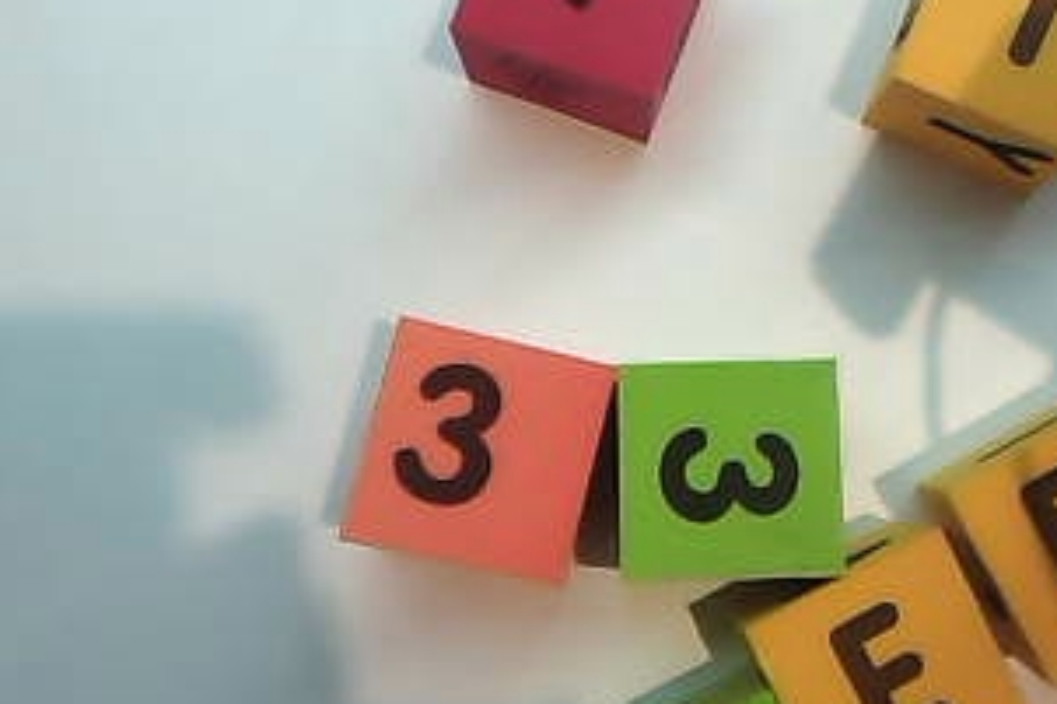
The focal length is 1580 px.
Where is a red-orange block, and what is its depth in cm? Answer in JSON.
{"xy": [481, 453], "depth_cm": 35.4}
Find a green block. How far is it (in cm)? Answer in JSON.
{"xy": [729, 450], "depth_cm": 35.9}
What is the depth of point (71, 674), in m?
0.39
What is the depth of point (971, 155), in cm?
41.2
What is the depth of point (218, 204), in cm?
40.6
